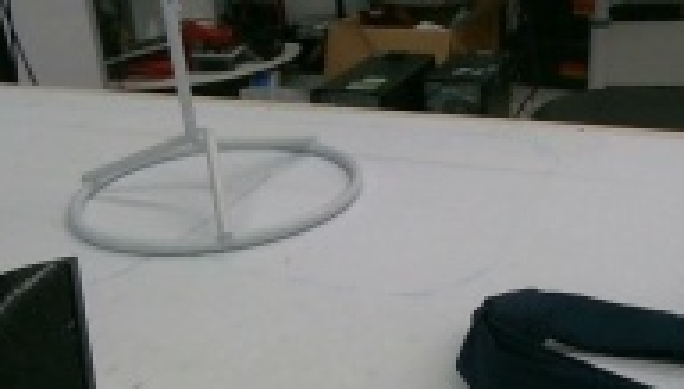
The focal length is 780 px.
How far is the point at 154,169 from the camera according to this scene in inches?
16.28

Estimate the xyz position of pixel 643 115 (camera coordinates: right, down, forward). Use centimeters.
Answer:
(45.2, -11.6, 115.6)

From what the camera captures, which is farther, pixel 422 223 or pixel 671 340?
pixel 422 223

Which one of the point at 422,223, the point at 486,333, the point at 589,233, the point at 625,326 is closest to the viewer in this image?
the point at 486,333

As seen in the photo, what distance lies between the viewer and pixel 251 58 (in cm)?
305.7

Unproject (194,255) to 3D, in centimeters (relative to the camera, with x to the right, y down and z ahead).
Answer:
(-5.9, 2.5, 31.2)

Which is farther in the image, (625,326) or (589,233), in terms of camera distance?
(589,233)

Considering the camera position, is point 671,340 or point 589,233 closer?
point 671,340

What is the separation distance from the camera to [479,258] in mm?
289

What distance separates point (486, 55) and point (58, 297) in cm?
197.3

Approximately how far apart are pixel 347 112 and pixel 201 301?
0.761 ft

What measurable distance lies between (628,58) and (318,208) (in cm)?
161.5

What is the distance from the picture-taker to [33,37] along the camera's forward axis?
2.195 m

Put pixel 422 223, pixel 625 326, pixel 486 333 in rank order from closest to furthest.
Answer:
pixel 486 333 → pixel 625 326 → pixel 422 223

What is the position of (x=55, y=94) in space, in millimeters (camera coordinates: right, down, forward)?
(-212, -73, 590)

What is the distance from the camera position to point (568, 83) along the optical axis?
291.0cm

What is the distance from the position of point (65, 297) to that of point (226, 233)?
232 millimetres

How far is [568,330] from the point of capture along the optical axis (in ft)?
0.740

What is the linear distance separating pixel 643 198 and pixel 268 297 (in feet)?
0.556

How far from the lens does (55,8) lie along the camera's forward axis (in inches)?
89.54

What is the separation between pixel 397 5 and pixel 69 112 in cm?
267.0

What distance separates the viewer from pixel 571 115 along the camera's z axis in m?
1.188

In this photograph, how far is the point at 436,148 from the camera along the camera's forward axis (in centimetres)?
41.1
